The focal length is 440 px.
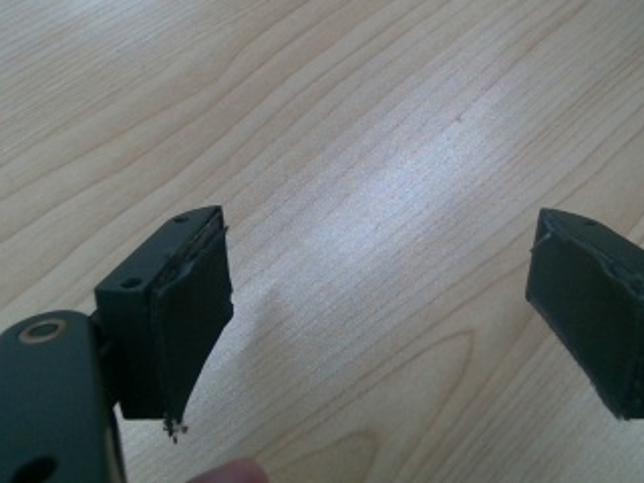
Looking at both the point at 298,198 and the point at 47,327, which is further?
the point at 298,198

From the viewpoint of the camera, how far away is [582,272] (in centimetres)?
8.3

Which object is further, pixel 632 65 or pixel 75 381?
pixel 632 65

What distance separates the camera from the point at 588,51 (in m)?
0.16

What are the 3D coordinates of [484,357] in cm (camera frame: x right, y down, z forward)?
(4.7, 3.4, 12.4)

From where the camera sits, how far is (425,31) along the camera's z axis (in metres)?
0.16

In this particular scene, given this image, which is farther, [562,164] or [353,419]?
[562,164]

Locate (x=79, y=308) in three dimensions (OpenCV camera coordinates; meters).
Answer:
(-0.072, 0.020, 0.135)

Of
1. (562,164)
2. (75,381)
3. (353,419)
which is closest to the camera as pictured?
(75,381)

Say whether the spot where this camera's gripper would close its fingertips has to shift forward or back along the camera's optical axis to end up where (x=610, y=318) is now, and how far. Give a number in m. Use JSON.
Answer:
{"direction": "back", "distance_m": 0.031}

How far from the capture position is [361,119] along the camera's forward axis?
15.1cm

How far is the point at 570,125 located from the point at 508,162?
28mm

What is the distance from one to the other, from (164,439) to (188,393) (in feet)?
0.16

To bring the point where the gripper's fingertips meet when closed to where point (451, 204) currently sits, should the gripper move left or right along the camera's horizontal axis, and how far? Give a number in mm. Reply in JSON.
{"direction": "right", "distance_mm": 30}

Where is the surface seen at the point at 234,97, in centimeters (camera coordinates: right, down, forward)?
(-3.1, -5.1, 15.6)

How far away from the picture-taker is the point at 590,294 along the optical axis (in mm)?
81

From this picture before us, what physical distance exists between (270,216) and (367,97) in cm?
5.5

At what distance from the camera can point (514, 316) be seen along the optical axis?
0.13 m

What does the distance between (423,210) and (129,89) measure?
112 mm

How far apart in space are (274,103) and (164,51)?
0.157 feet

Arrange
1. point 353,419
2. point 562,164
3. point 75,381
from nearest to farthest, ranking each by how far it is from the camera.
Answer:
point 75,381 < point 353,419 < point 562,164

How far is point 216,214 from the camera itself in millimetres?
100

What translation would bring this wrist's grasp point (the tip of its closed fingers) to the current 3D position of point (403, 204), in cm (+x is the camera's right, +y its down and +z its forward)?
(1.4, -0.7, 3.3)

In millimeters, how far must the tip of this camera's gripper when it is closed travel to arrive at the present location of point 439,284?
38

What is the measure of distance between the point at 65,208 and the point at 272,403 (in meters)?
0.09

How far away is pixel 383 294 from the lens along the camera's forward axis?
0.13 meters

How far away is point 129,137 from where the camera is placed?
0.503 feet
